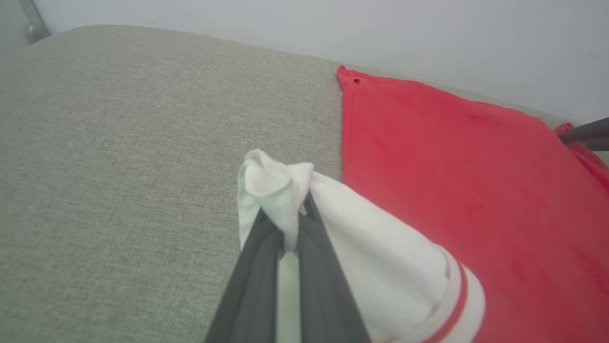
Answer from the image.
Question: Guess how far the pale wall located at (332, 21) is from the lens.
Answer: 47.8 centimetres

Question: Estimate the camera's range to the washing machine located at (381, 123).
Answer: not in this picture

